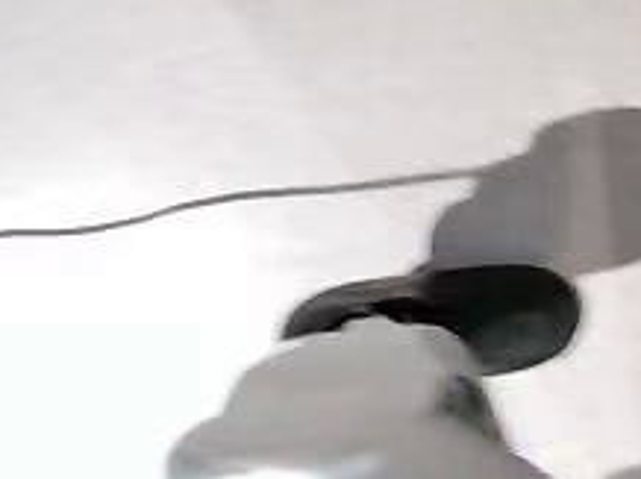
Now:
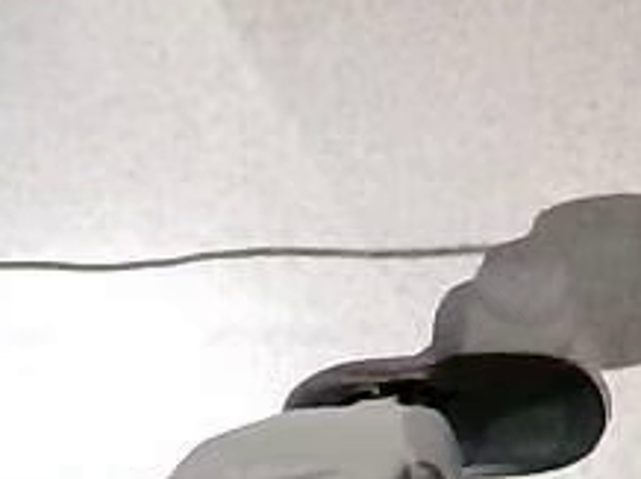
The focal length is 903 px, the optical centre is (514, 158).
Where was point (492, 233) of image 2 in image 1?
[471, 157]
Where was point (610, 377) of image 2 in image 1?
[585, 282]
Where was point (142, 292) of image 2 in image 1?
[136, 231]
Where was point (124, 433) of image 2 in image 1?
[133, 364]
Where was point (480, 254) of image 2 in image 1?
[460, 177]
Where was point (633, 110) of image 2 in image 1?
[600, 31]
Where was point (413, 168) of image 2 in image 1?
[390, 98]
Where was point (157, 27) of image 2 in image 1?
out of view
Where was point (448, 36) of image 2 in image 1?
out of view
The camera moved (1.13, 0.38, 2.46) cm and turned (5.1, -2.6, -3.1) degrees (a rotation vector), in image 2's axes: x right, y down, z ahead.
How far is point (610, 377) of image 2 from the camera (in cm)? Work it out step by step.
Match in image 1: (585, 282)
Lens distortion: small
With the camera's turn undone = (585, 282) rotated by (-5.1, 2.6, 3.1) degrees = (619, 371)
Shift in x = 619 − 610 = 9 px, too small to triangulate
Depth ≈ 57.3 cm
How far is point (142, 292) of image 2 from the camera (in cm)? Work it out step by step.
Match in image 1: (136, 231)
Lens distortion: small
With the camera's turn undone = (136, 231) rotated by (-5.1, 2.6, 3.1) degrees = (174, 291)
Shift in x = 174 − 142 = 32 px
Pixels from centre = 174 − 514 = -340 px
Depth = (focal length × move right − pixels from centre × move ahead) ÷ shift = (903 × 1.13 − (-340) × 2.46) ÷ 32 = (1020.39 − (-836.4)) ÷ 32 = 1856.79 ÷ 32 = 58.0 cm
